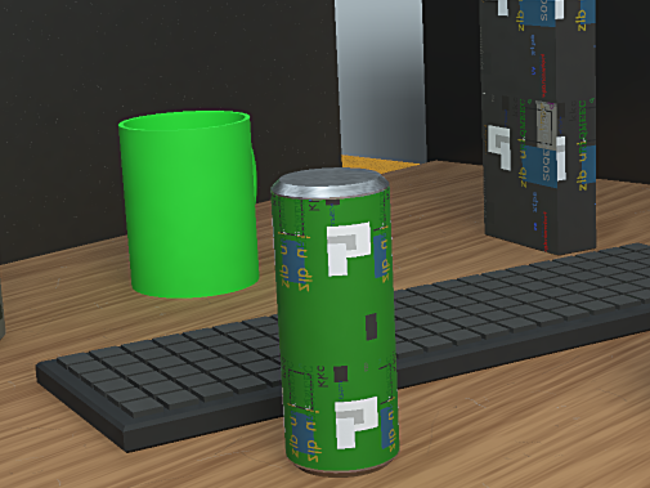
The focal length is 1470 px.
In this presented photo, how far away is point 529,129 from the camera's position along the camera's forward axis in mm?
1049

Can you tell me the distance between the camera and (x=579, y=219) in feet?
3.434

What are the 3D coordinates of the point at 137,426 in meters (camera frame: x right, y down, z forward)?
(-0.090, 0.088, 0.703)

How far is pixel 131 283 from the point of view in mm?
1013

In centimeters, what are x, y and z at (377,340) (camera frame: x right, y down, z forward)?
(2.3, 4.3, 65.0)

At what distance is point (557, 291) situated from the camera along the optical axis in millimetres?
888

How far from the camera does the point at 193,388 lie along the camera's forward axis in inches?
29.21

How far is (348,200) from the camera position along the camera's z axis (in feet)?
2.066

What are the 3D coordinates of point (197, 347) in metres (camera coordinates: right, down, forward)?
(-0.071, 0.057, 0.811)

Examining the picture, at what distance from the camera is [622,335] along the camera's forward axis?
0.846 m

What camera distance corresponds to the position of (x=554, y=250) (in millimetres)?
1046

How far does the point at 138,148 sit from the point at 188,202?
0.160 feet

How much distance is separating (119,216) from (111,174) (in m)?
0.041

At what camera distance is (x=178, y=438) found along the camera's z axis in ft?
2.343
